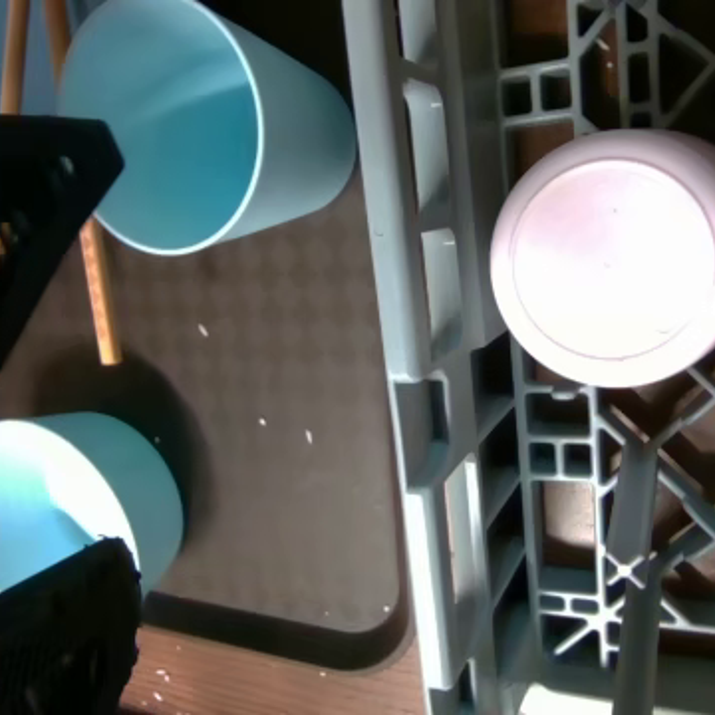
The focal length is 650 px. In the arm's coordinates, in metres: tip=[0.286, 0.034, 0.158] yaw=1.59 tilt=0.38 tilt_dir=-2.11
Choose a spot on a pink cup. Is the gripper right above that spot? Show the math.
Pink cup: pixel (626, 253)
Spot straight below the gripper: (583, 352)
Error right in the picture ≈ 0.020 m
Error up in the picture ≈ 0.046 m
Picture right, in the arm's axes = (cos(yaw), sin(yaw)) = (cos(1.59), sin(1.59)) = (-0.019, 1.000)
Picture up, in the arm's axes = (-sin(yaw), cos(yaw)) = (-1.000, -0.019)
Move = error right · picture right + error up · picture up = 0.020 · (-0.019, 1.000) + 0.046 · (-1.000, -0.019) = (-0.046, 0.019) m
Goal = tip + move = (0.286, 0.034) + (-0.046, 0.019) = (0.240, 0.053) m
Length of the move = √((-0.046)² + 0.019²) = 0.050 m
Lined up (within 0.02 m)? 0.050 ≥ 0.02, so no
